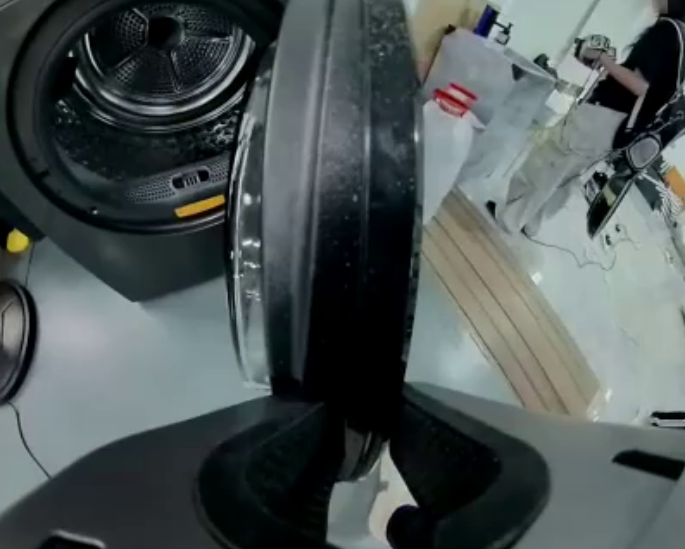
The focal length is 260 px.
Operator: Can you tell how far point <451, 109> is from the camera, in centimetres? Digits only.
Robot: 63.6
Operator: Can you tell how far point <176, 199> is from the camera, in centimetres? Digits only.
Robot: 46.0
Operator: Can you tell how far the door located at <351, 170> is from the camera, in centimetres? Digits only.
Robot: 7.9
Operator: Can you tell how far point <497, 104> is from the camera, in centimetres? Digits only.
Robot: 95.2
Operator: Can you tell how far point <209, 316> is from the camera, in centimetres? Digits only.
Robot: 68.6
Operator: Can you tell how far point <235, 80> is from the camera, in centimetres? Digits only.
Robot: 63.9
